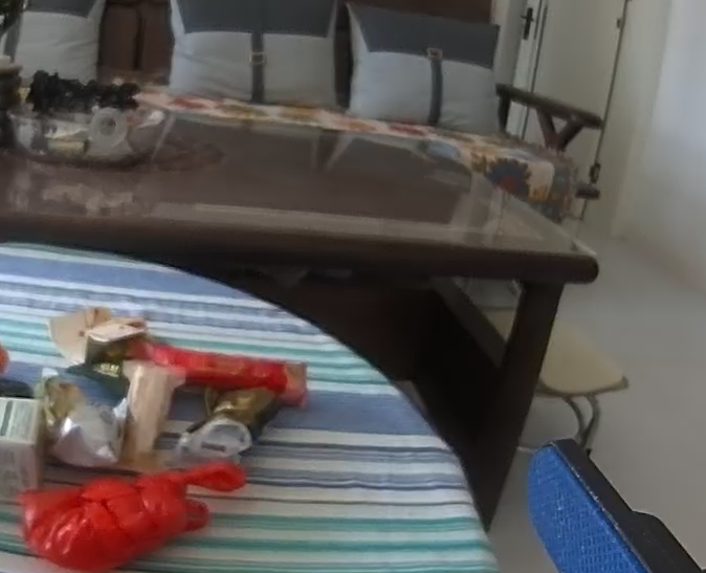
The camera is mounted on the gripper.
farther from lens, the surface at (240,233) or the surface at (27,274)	the surface at (240,233)
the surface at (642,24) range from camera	8.9 feet
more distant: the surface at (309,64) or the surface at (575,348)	the surface at (309,64)
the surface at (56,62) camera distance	5.9 feet
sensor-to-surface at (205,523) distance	1.1 feet
